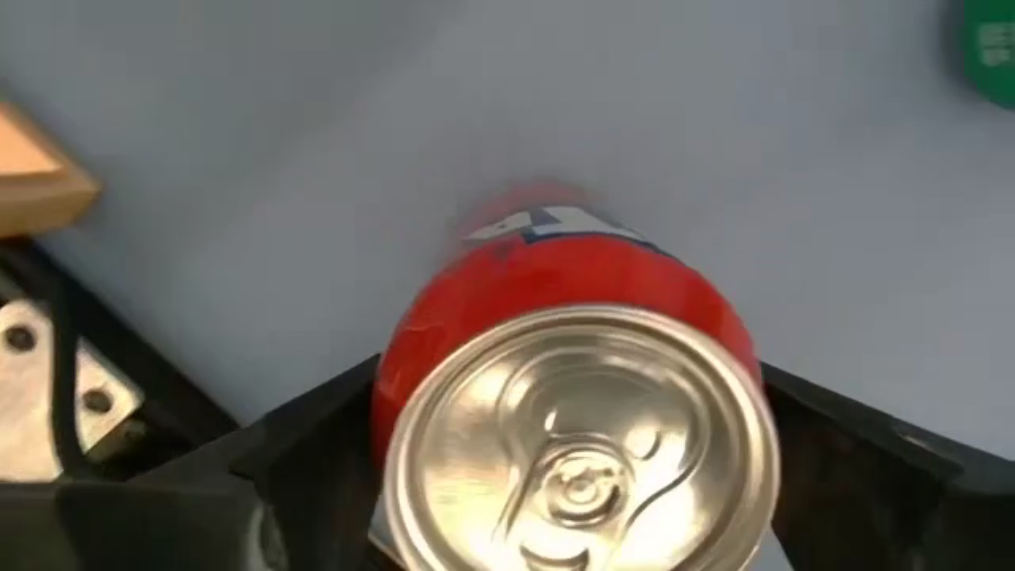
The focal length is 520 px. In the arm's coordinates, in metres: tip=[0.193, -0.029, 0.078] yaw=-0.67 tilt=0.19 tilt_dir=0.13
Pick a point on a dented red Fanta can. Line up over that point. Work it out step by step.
Dented red Fanta can: pixel (576, 446)
Spot straight below the gripper: (559, 379)
Error right in the image ~ -0.005 m (measured parallel to the ground, though from here the point appears right of the landing spot)
Error up in the image ~ 0.003 m
Image right, in the arm's axes = (cos(yaw), sin(yaw)) = (cos(-0.67), sin(-0.67)) = (0.784, -0.621)
Image up, in the arm's axes = (-sin(yaw), cos(yaw)) = (0.621, 0.784)
Move = error right * image right + error up * image up = -0.005 * (0.784, -0.621) + 0.003 * (0.621, 0.784) = (-0.002, 0.005) m
Target = tip + move = (0.193, -0.029) + (-0.002, 0.005) = (0.191, -0.024) m
Distance to move = sqrt((-0.002)**2 + 0.005**2) = 0.005 m
Lined up before moving (within 0.02 m)? 0.005 < 0.02, so yes
